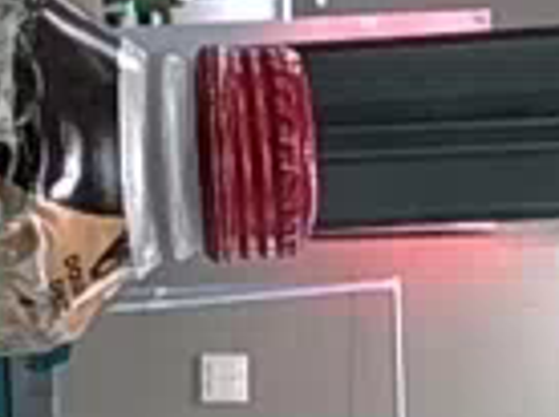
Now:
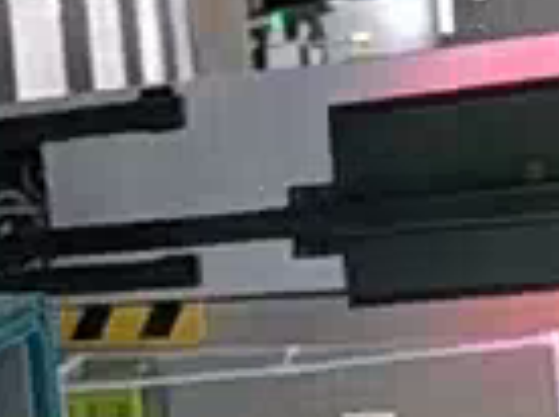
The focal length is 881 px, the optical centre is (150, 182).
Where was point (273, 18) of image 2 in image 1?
[127, 5]
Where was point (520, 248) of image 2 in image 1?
[382, 183]
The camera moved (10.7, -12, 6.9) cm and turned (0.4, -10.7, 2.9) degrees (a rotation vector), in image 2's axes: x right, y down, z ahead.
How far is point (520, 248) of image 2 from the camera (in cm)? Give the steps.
Same point in image 1: (382, 183)
Lens distortion: small
Corrected for the turn = (382, 183) rotated by (-0.4, 10.7, -2.9) degrees = (569, 173)
Shift in y = 173 − 248 = -75 px
Pixels from centre = 173 − 182 = -9 px
Depth = (focal length × move down − pixels from centre × move ahead) ÷ shift = (881 × (-12) − (-9) × 6.9) ÷ (-75) = (-10572 − (-62.1)) ÷ (-75) = -10509.9 ÷ (-75) = 140.1 cm
